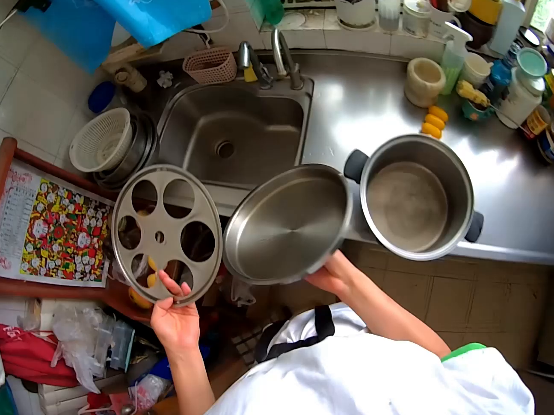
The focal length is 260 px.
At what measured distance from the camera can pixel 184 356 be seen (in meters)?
0.349

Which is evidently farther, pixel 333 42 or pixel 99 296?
pixel 99 296

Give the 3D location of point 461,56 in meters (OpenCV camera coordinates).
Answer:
(0.506, -0.382, 0.479)

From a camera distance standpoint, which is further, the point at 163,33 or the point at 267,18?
the point at 267,18

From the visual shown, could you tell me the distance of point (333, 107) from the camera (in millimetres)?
1091

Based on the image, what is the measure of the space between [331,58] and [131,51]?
0.654 metres

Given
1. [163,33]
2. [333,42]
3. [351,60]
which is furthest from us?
[351,60]

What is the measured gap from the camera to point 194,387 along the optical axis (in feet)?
1.101

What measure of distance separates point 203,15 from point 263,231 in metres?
0.444

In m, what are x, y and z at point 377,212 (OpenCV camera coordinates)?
(0.244, 0.014, 0.607)

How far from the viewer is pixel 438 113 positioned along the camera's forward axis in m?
0.594

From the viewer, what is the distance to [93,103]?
2.337 ft

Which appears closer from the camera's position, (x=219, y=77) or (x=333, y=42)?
(x=333, y=42)

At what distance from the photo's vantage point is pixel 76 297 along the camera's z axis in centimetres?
73.3

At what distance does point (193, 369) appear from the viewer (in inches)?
13.58

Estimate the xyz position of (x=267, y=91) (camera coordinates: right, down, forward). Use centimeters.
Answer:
(-2.4, -37.5, 79.2)

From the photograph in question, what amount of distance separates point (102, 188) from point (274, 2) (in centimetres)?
83.2

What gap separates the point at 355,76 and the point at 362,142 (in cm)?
39.8

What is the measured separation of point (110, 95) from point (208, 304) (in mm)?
1007

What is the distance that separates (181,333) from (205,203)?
217 millimetres

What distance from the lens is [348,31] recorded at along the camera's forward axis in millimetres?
606

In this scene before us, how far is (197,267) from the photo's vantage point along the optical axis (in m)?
0.399

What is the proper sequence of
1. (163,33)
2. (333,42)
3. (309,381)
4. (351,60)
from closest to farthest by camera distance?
(309,381), (163,33), (333,42), (351,60)
